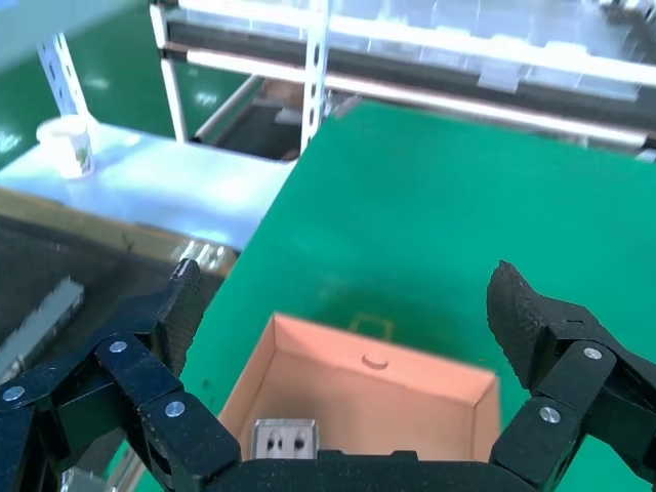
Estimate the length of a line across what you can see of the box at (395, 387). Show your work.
Physical span ~ 20.1 cm
Edges: (235, 386), (498, 388)
Span in pixels = sqrt((498 - 235)**2 + (388 - 386)**2) = 263 px
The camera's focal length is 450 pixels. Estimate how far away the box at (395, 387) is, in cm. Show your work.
Distance from the camera = focal length * physical span / span in pixels = 450 * 20.1 / 263 = 34.4 cm
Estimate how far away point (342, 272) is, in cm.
46.4
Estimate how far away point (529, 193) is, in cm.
57.3
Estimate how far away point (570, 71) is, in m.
0.78
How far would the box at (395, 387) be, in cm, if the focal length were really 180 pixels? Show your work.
Distance from the camera = focal length * physical span / span in pixels = 180 * 20.1 / 263 = 13.8 cm
